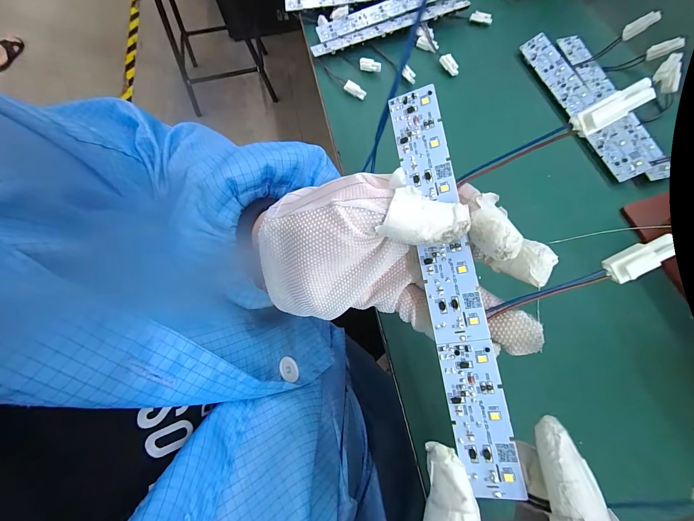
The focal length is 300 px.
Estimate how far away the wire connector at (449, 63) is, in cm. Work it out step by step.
Edge pixels: (442, 54), (456, 76)
True size ≈ 2.8 cm
Size in pixels = √((456 - 442)² + (76 - 54)²) = 26 px
Depth = focal length × true size / size in pixels = 300 × 2.8 / 26 = 32.3 cm
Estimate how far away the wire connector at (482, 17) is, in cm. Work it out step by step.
Edge pixels: (469, 16), (492, 21)
True size ≈ 2.9 cm
Size in pixels = √((492 - 469)² + (21 - 16)²) = 24 px
Depth = focal length × true size / size in pixels = 300 × 2.9 / 24 = 36.2 cm
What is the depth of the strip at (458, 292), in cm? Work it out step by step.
Edge pixels: (408, 91), (497, 498)
True size ≈ 19.8 cm
Size in pixels = √((497 - 408)² + (498 - 91)²) = 417 px
Depth = focal length × true size / size in pixels = 300 × 19.8 / 417 = 14.2 cm
